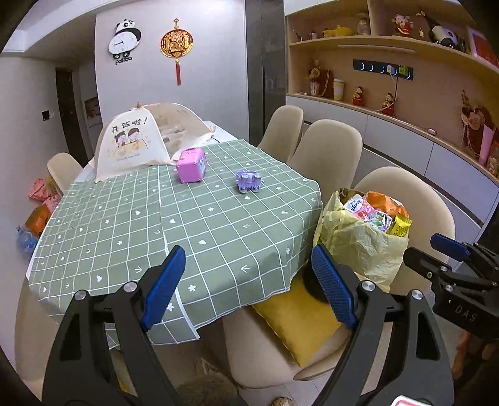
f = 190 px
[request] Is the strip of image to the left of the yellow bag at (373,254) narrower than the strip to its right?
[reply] No
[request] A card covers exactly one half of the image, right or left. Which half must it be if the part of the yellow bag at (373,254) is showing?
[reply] Left
